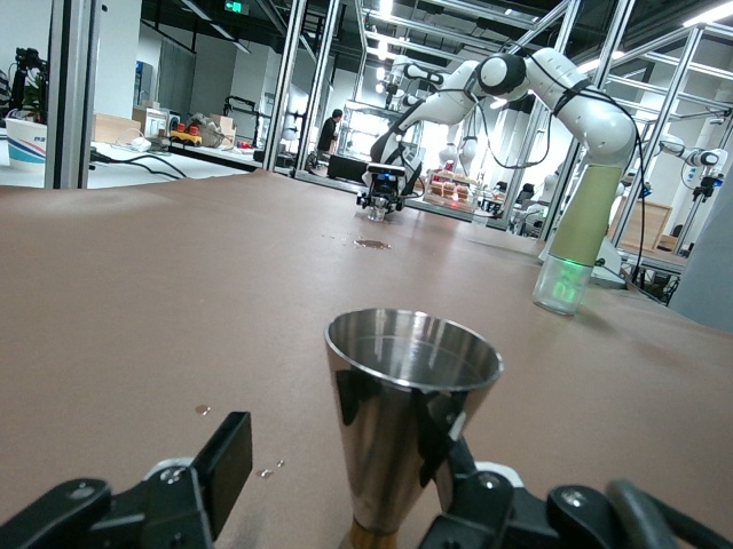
| farther from lens, the point at (91, 427) or the point at (214, 458) | The point at (91, 427). |
| the point at (134, 170) camera distance | 1122 millimetres. |
| farther object (the point at (521, 517) | the point at (174, 149)) | The point at (174, 149). |
| camera proximity the point at (94, 231) vs the point at (488, 476) | The point at (488, 476). |
| the point at (488, 476) distance from the point at (94, 231) | 553 millimetres. |
| est. distance the point at (91, 427) to the point at (134, 170) | 1068 millimetres. |
